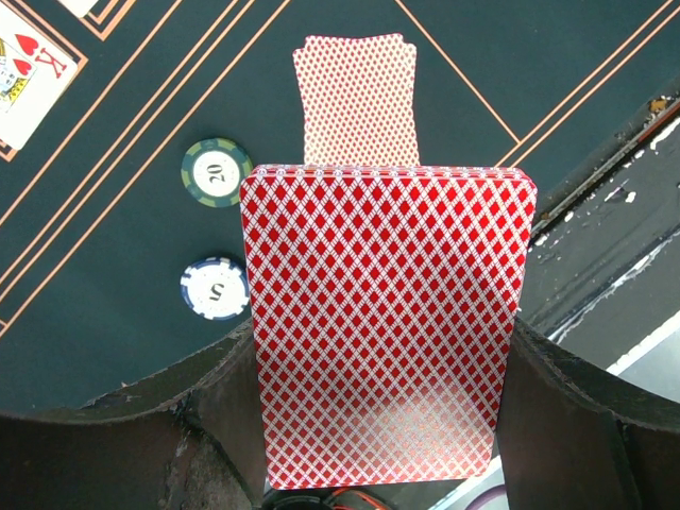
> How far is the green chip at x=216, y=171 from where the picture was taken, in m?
0.278
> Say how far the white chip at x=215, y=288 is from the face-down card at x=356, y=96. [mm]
145
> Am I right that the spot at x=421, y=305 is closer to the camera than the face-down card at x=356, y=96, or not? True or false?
True
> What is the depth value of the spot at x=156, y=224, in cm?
29.7
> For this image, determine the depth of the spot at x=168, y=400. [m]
0.077
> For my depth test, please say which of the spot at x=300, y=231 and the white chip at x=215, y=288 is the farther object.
white chip at x=215, y=288
